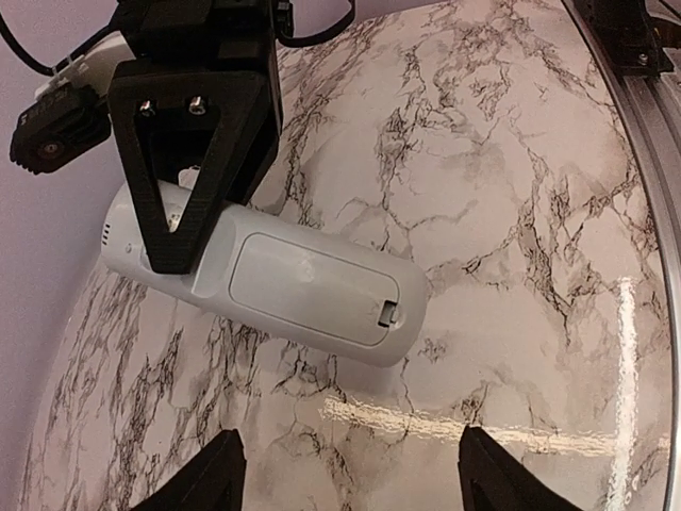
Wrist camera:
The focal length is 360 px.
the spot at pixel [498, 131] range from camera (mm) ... 272
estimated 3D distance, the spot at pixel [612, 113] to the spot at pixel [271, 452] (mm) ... 375
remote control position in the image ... [309, 285]
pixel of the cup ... not in frame
